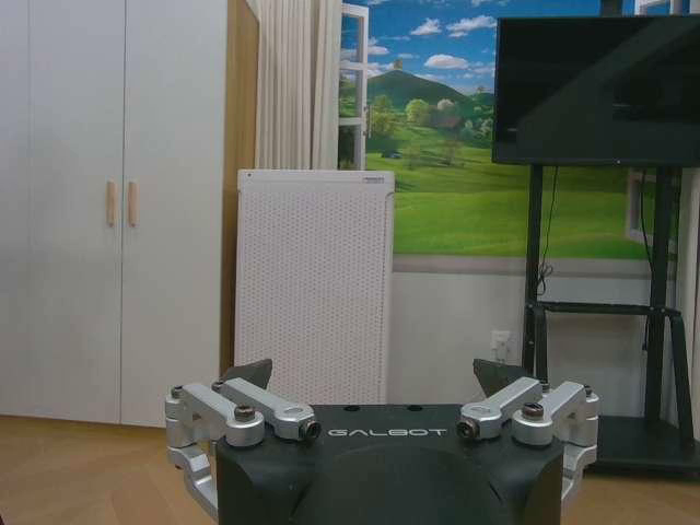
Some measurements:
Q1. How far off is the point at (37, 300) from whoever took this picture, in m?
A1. 1.69 metres

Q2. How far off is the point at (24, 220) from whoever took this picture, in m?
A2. 1.67 metres

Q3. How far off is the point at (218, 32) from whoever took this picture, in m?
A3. 1.56 metres

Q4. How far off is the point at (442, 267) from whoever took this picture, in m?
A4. 2.00 metres

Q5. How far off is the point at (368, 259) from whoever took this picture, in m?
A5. 1.50 metres

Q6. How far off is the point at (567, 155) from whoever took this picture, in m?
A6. 1.68 metres

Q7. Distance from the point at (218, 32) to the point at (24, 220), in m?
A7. 1.04 metres

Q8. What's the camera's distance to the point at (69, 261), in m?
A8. 1.66 metres

